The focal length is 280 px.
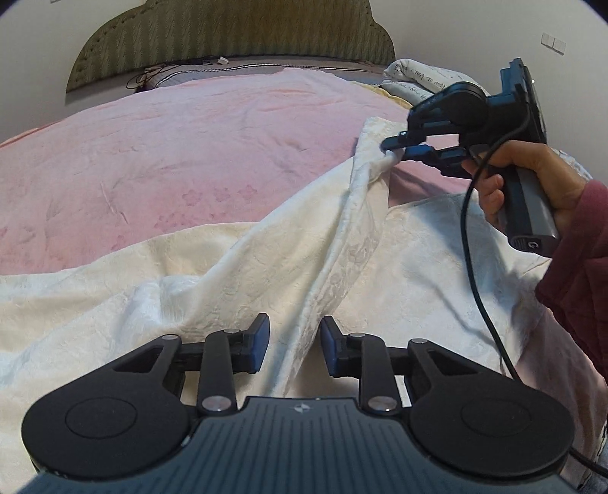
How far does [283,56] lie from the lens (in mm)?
1336

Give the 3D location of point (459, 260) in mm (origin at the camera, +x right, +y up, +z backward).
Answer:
(138, -5, -222)

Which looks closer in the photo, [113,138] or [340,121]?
[113,138]

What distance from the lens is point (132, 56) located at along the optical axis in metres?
0.886

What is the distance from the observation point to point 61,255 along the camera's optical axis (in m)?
0.181

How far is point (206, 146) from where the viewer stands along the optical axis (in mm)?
311

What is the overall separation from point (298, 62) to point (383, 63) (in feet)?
2.758

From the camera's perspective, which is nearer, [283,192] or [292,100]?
[283,192]

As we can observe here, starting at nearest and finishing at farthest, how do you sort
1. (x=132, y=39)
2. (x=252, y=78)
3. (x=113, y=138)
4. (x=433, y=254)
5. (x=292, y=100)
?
(x=433, y=254) < (x=113, y=138) < (x=292, y=100) < (x=252, y=78) < (x=132, y=39)

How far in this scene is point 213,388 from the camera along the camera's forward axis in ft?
0.219

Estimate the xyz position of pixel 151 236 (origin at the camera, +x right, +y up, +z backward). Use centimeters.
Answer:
(-12.3, 1.6, -21.1)

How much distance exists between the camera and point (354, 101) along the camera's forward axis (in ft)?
1.769

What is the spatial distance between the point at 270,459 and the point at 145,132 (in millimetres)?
423

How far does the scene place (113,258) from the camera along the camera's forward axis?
170 mm

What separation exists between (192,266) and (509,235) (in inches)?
9.54

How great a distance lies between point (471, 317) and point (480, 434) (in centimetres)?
16.4

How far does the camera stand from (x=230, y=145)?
316mm

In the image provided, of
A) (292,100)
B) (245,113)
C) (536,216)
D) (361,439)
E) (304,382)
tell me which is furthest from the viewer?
(292,100)

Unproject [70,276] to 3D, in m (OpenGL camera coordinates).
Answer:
(-0.165, -0.015, -0.154)

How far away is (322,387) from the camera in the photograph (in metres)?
0.140

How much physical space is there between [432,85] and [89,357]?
3.494 feet

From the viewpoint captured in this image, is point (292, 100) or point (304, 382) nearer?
point (304, 382)

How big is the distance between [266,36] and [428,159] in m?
1.437
